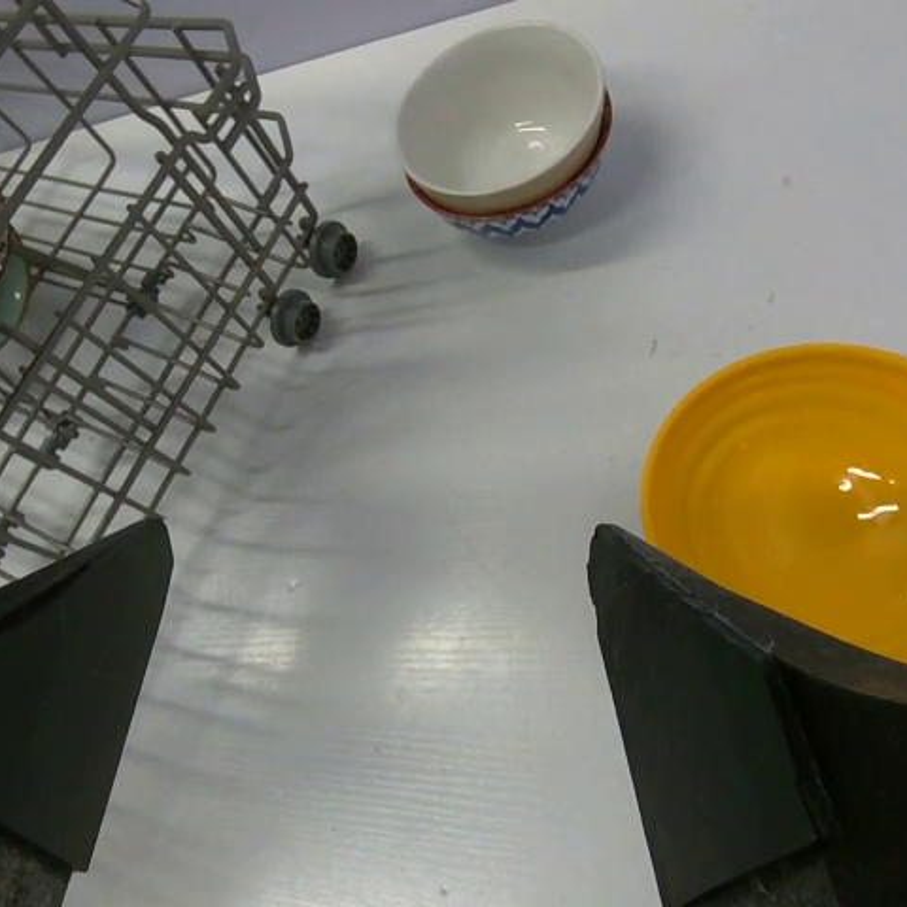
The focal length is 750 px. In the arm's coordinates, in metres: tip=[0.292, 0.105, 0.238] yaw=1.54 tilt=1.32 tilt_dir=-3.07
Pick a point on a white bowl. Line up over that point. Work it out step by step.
White bowl: at (501, 118)
Spot straight below the gripper: (573, 678)
Gap right in the image ≈ -0.006 m
Gap up in the image ≈ 0.318 m
Image right, in the arm's axes = (cos(yaw), sin(yaw)) = (cos(1.54), sin(1.54)) = (0.031, 1.000)
Image up, in the arm's axes = (-sin(yaw), cos(yaw)) = (-1.000, 0.031)
Move = gap right × image right + gap up × image up = -0.006 × (0.031, 1.000) + 0.318 × (-1.000, 0.031) = (-0.318, 0.004) m
Goal = tip + move = (0.292, 0.105) + (-0.318, 0.004) = (-0.026, 0.109) m
Distance to move = √((-0.318)² + 0.004²) = 0.318 m
Lined up before the move (within 0.02 m)? 0.318 ≥ 0.02, so no
